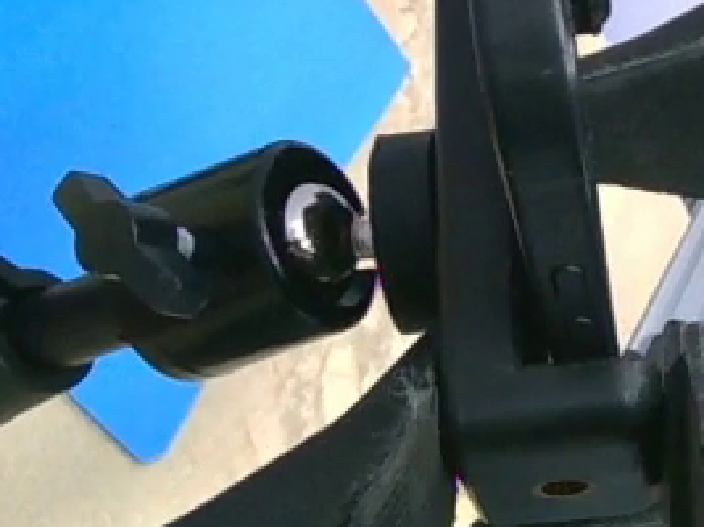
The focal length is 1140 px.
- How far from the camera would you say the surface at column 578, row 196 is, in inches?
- It's about 4.4 in away.
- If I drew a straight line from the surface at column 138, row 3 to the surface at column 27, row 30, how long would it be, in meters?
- 0.046 m
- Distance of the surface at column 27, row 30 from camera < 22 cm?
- no
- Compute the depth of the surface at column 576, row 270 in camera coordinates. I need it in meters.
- The camera is 0.116 m from the surface at column 576, row 270.
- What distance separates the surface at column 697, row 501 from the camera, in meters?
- About 0.112 m.
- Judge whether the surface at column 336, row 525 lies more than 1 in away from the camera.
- yes
